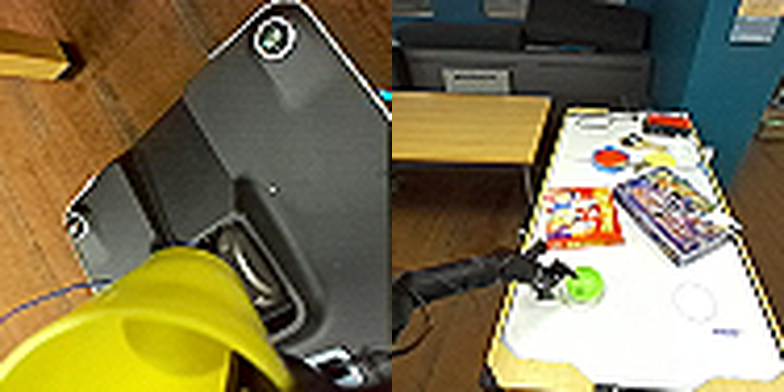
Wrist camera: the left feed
<question>From this vantage point, how far off is the yellow bowl near (148, 335)?</question>
<answer>14.5 cm</answer>
<question>Give me the depth of the surface at (273, 164).</question>
<answer>54.5 cm</answer>
<question>Which is at less depth: the surface at (56, 327) or the surface at (98, 264)?</question>
<answer>the surface at (56, 327)</answer>
<question>Give me the range from the camera to the surface at (348, 56).</question>
<answer>48.4 cm</answer>
<question>Find which of the surface at (156, 176) and the surface at (239, 89) lies farther from the camera.</question>
<answer>the surface at (156, 176)</answer>
<question>Please tell me the depth of the surface at (127, 176) as seen from the camera.</question>
<answer>71.5 cm</answer>
<question>Kindly provide the distance between the surface at (273, 164) and the yellow bowl near (148, 335).</question>
<answer>43.2 cm</answer>
<question>Find the real distance, not the image one, between the surface at (156, 176) and the surface at (127, 176).</question>
<answer>5.5 cm</answer>
